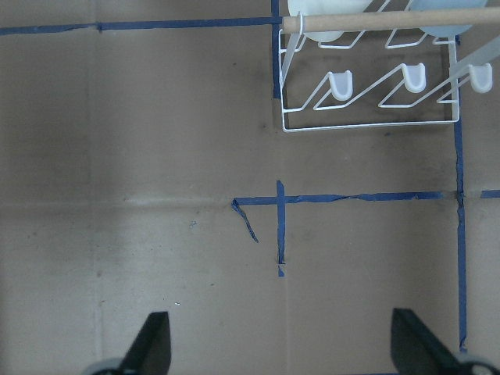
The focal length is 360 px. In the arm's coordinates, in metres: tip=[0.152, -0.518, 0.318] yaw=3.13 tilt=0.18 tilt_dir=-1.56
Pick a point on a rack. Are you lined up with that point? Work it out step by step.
Rack: pixel (367, 101)
Where the gripper would land: (262, 246)
Error right in the picture ≈ 0.142 m
Error up in the picture ≈ 0.191 m
Picture right, in the arm's axes = (cos(yaw), sin(yaw)) = (cos(3.13), sin(3.13)) = (-1.000, 0.012)
Picture up, in the arm's axes = (-sin(yaw), cos(yaw)) = (-0.012, -1.000)
Move = error right × picture right + error up × picture up = 0.142 × (-1.000, 0.012) + 0.191 × (-0.012, -1.000) = (-0.144, -0.189) m
Goal = tip + move = (0.152, -0.518) + (-0.144, -0.189) = (0.008, -0.707) m
Distance to move = √((-0.144)² + (-0.189)²) = 0.238 m
Lined up (within 0.02 m)? 0.238 ≥ 0.02, so no
